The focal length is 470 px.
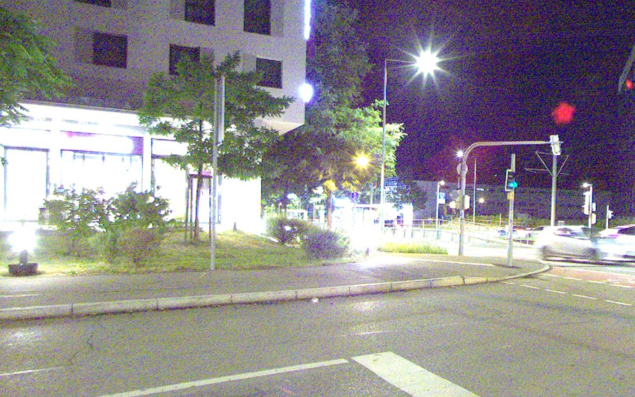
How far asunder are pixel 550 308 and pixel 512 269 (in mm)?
5539

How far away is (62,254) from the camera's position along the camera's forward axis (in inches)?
420

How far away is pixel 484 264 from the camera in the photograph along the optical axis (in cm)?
1332

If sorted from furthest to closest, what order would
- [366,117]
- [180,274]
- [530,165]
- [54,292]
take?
[530,165] → [366,117] → [180,274] → [54,292]

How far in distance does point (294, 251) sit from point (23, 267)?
6.21m

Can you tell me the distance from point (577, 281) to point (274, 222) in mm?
10388

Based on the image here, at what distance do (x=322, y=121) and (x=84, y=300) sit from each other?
980 inches

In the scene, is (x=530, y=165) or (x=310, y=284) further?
(x=530, y=165)

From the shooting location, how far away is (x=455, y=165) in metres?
21.9

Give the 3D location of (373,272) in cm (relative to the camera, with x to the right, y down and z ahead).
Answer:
(120, 150, 981)

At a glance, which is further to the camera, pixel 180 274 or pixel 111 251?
pixel 111 251

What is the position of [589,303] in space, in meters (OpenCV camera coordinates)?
(4.67, 1.74, 7.70)

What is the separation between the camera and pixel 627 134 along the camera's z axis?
218 ft

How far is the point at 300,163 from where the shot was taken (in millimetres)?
32567

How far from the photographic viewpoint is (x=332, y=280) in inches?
349

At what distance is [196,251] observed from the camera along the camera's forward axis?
1257 centimetres

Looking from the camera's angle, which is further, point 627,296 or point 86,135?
point 86,135

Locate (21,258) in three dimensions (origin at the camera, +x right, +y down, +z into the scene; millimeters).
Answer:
(-5827, 1150, 9868)

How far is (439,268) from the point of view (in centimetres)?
1095

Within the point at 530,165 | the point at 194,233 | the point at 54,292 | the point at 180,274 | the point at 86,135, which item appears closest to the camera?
the point at 54,292

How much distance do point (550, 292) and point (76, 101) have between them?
617 inches

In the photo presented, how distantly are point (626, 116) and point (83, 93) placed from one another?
81.6m

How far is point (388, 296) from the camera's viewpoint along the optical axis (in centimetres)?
810
